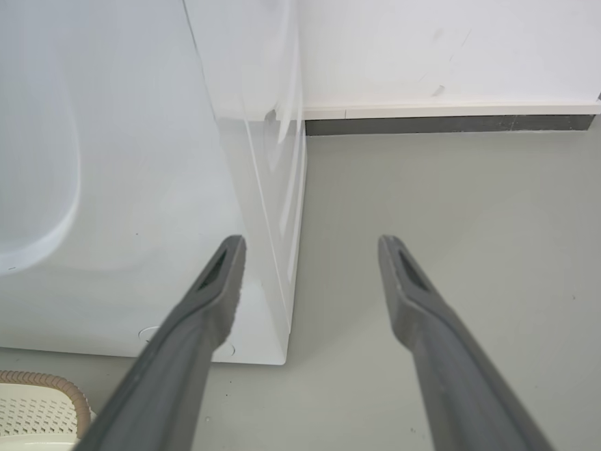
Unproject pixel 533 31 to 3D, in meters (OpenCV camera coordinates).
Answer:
(0.463, -0.386, 0.640)

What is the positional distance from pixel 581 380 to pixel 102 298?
58.8 centimetres

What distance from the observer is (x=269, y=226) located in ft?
1.03

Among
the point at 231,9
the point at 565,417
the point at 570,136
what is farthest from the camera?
the point at 570,136

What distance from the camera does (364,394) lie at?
434 millimetres

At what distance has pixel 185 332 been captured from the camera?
73 millimetres

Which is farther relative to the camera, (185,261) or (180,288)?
(180,288)

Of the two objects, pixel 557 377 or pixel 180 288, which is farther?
pixel 557 377

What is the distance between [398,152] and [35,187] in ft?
2.29

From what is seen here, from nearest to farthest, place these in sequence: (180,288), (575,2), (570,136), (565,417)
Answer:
1. (180,288)
2. (565,417)
3. (575,2)
4. (570,136)

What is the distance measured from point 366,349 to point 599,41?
0.77 meters

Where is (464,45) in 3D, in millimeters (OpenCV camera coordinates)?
(337, -371, 675)

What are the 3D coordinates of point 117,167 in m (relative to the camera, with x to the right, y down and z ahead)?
(-0.112, -0.036, 0.204)

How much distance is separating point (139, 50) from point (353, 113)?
71.1 centimetres

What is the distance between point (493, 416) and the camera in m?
0.06

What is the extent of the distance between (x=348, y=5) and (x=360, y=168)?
12.77 inches

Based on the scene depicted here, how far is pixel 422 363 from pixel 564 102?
92.2 cm

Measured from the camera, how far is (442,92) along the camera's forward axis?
75.2 cm

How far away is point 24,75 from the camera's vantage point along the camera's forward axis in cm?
18.4

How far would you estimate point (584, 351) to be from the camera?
1.449 ft

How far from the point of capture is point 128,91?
16.7 centimetres

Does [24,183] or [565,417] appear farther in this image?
[565,417]

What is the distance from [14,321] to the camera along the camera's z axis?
0.39m
